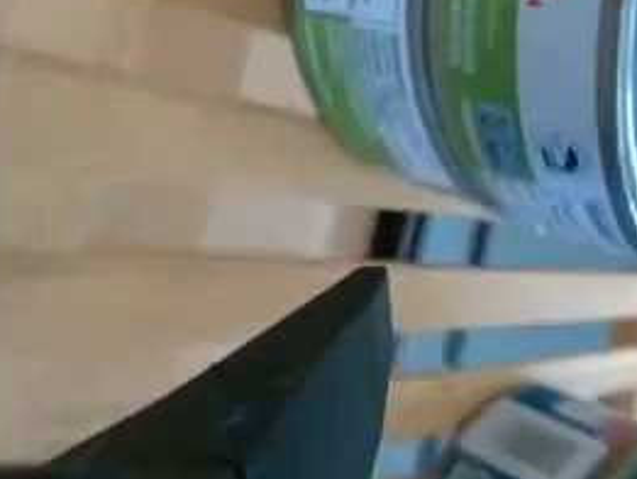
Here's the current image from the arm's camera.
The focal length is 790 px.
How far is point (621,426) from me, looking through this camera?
Maybe 7.6 inches.
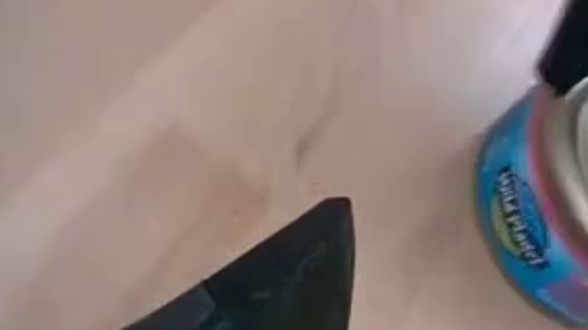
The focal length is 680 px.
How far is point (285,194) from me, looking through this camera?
Maybe 7.3 inches.
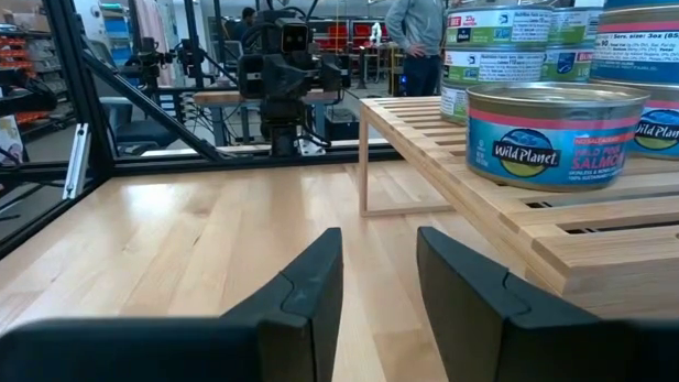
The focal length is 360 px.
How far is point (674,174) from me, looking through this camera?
Maybe 7.7 inches.
